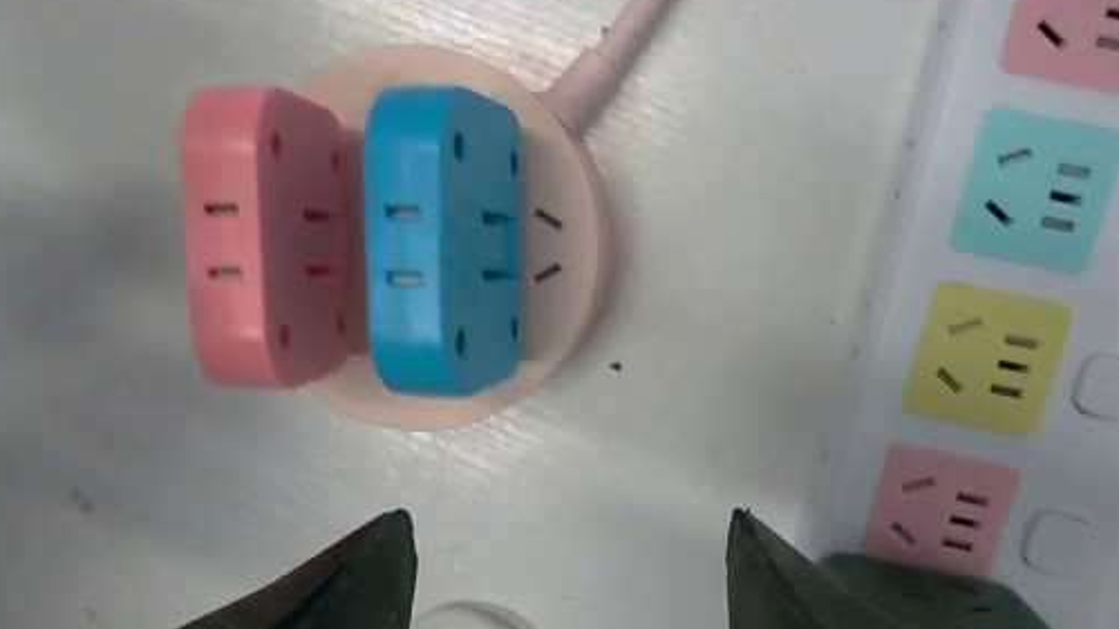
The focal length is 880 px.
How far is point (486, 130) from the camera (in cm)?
19.0
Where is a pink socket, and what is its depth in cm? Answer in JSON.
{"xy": [269, 157], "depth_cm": 17.9}
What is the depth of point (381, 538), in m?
0.131
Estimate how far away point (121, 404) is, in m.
0.280
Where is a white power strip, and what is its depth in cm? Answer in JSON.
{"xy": [1104, 95], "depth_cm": 20.3}
